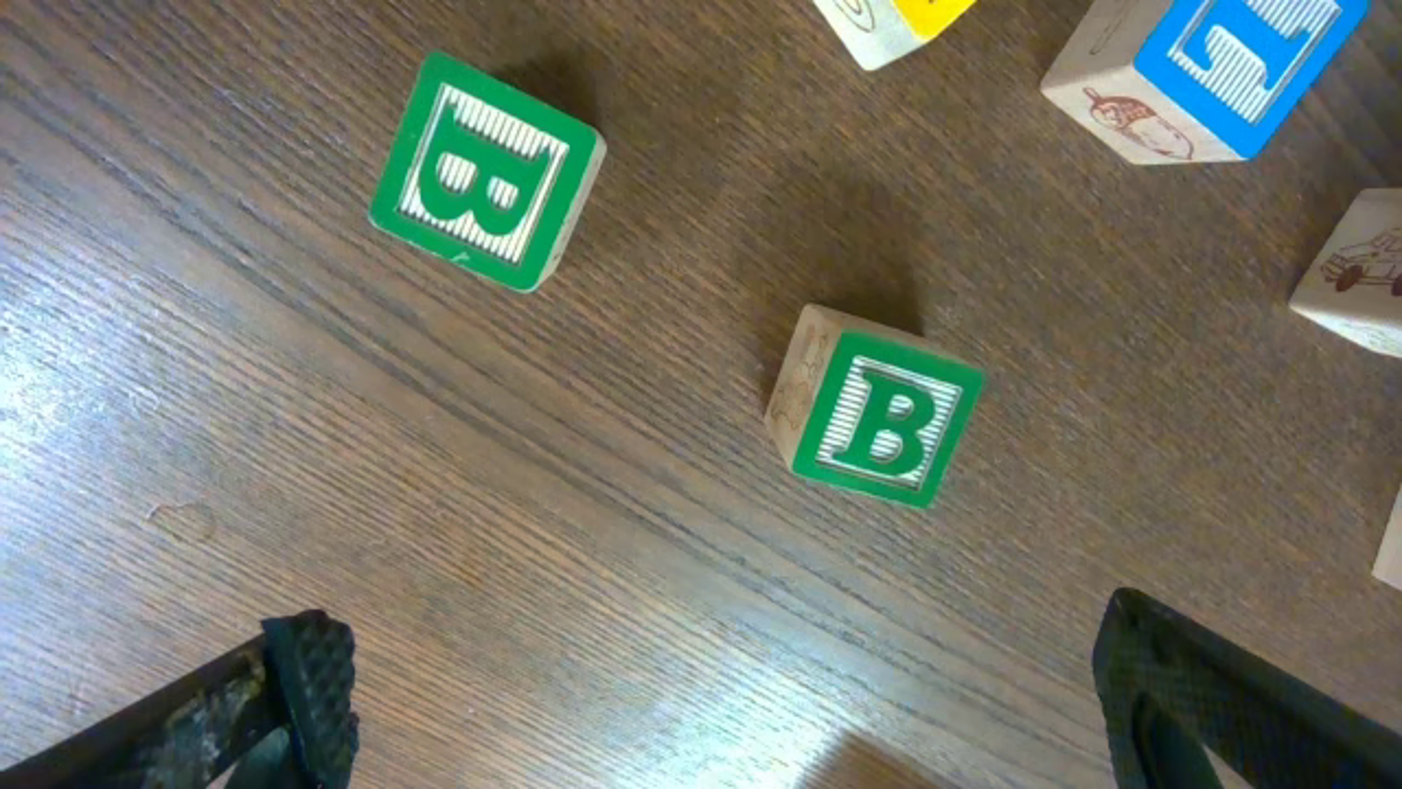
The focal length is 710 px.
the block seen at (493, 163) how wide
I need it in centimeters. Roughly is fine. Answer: Around 3 cm
